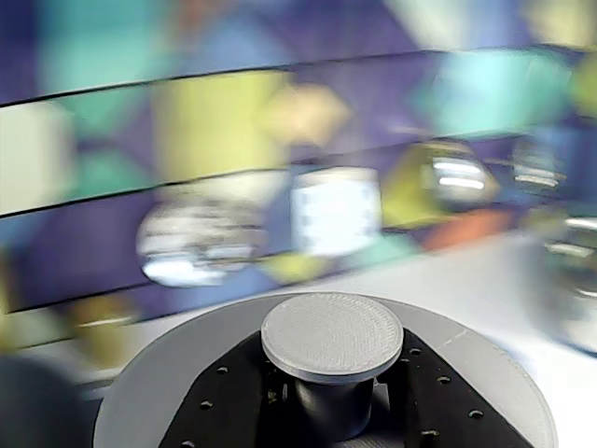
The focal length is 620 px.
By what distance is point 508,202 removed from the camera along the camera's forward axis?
43.5 cm

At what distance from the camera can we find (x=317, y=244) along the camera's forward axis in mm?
381

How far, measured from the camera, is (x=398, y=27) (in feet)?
1.10

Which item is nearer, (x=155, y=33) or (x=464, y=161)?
(x=155, y=33)

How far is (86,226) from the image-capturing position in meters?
0.31

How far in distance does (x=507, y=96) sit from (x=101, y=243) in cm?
26.4

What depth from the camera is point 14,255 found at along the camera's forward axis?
296mm

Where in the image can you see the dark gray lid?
(331, 336)

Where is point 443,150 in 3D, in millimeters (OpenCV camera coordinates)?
(79, -45, 391)

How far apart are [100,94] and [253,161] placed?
0.09 metres

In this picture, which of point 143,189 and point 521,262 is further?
point 521,262

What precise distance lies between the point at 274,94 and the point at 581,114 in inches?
9.02

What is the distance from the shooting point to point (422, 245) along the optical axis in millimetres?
423

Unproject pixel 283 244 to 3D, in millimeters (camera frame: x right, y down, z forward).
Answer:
(-22, 14, 372)

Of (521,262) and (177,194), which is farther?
(521,262)

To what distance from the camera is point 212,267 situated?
0.35m

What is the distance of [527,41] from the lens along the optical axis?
0.37m

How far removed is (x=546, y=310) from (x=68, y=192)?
0.28m
